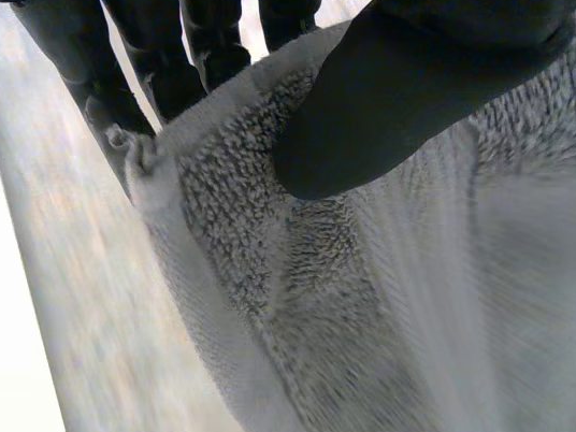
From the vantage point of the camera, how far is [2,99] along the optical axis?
651 mm

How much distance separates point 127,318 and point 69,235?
15.6 centimetres

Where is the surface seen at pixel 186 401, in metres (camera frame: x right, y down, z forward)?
(-0.136, 0.249, 0.561)

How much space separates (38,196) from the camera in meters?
0.632

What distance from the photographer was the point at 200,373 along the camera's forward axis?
1.858 ft

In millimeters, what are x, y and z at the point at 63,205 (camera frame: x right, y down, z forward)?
(-341, -16, 626)

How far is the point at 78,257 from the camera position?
0.614 metres

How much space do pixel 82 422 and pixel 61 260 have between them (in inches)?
9.13

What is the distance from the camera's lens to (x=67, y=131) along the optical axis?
2.092 ft

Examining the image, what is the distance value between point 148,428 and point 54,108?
1.628 ft

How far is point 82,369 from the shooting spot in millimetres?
590

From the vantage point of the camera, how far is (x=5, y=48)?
2.158ft

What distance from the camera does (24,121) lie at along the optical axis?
64.5 centimetres

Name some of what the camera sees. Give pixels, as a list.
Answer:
- grey towel (358, 314)

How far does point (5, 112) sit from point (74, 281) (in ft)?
0.973
